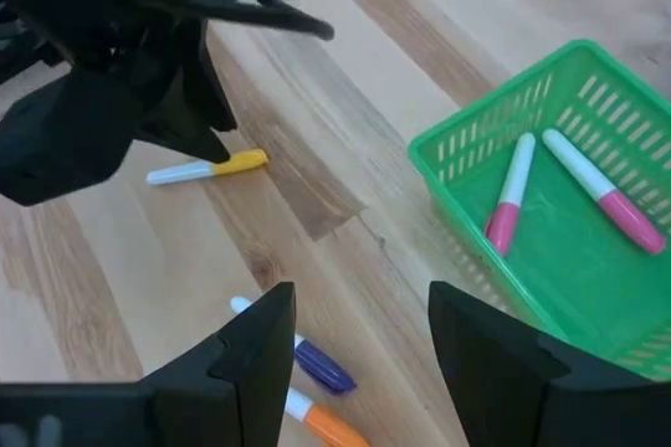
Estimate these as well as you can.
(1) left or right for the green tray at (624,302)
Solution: right
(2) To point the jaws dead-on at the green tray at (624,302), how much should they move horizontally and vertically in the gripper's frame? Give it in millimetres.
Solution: right by 149mm, then down by 57mm
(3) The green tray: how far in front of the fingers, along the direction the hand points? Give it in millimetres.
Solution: 89mm
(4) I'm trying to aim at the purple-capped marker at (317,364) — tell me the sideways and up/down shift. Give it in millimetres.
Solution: left by 14mm, then down by 93mm
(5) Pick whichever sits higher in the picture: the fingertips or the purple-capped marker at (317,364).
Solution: the fingertips
